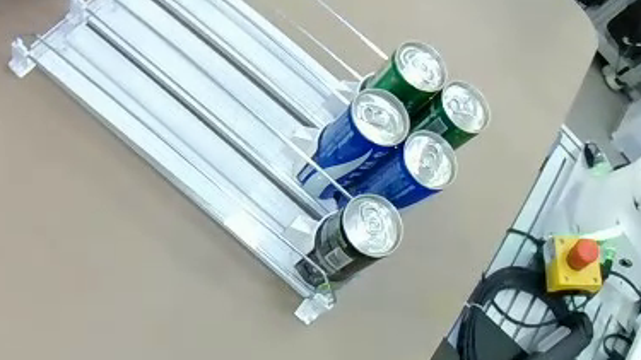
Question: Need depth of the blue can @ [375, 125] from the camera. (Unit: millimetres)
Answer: 476 mm

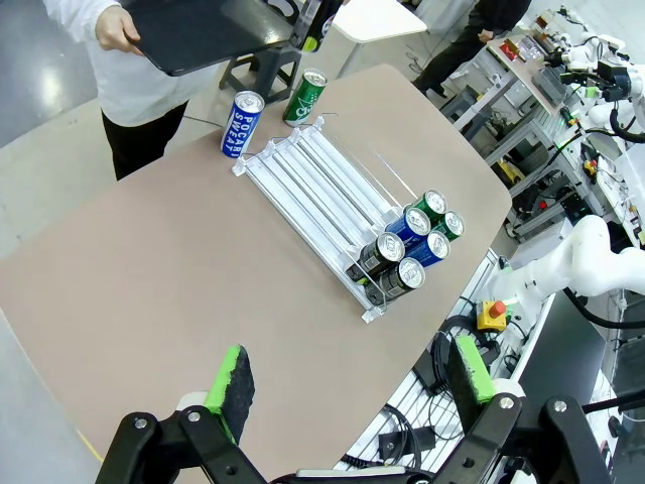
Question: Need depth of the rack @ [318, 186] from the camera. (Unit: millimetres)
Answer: 719 mm

